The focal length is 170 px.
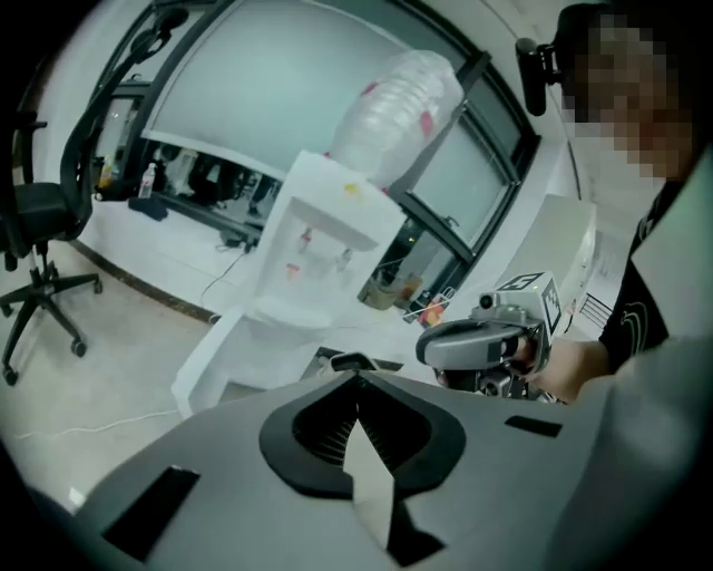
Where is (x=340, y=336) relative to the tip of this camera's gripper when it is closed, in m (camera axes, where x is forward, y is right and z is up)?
(0.823, -0.090, -0.228)

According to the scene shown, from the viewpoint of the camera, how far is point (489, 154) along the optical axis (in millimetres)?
884

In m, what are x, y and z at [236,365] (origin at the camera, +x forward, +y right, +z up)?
(0.512, -0.435, -0.289)

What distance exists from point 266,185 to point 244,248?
0.459 m

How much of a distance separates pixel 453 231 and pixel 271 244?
3.990ft

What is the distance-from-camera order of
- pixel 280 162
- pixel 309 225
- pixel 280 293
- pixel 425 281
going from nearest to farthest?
1. pixel 309 225
2. pixel 280 293
3. pixel 280 162
4. pixel 425 281

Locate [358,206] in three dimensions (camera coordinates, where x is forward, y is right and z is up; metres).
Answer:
(0.370, 0.008, 0.188)

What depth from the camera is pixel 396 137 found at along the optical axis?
1.117 ft

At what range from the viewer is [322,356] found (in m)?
0.973

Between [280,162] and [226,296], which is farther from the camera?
[280,162]

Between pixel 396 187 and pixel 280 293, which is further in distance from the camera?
pixel 396 187

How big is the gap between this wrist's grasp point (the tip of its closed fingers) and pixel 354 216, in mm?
348

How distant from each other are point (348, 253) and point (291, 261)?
0.491ft

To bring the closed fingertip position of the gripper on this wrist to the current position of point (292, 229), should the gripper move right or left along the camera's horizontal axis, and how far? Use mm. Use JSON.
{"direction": "left", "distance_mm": 153}

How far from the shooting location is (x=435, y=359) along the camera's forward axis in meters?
0.137

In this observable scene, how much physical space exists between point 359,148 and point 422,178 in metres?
0.772

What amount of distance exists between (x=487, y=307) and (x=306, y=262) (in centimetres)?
39.8

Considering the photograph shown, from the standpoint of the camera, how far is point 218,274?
61.9cm

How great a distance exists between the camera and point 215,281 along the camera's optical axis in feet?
2.045

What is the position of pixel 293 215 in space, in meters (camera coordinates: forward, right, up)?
(0.349, -0.138, 0.161)

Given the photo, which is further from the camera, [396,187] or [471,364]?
[396,187]

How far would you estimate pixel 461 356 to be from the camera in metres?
0.129

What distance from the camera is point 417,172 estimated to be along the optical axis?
2.767 feet

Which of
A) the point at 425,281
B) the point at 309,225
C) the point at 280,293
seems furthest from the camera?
the point at 425,281

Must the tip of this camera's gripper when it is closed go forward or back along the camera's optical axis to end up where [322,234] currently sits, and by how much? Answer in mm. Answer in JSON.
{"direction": "forward", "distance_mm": 286}

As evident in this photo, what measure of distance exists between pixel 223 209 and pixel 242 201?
0.149 meters

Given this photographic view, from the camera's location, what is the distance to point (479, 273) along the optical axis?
1.169 metres
